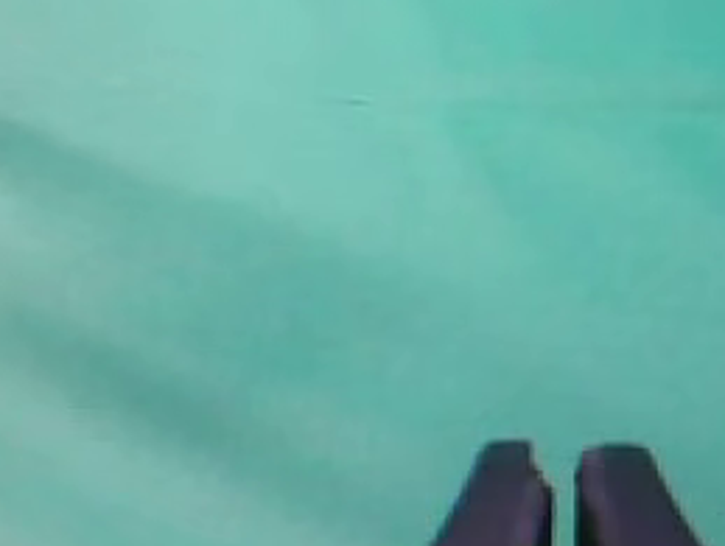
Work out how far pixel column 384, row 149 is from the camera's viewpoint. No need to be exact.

0.38 metres

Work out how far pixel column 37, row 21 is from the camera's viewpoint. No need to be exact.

0.43 metres

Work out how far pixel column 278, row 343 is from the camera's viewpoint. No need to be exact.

0.33 metres

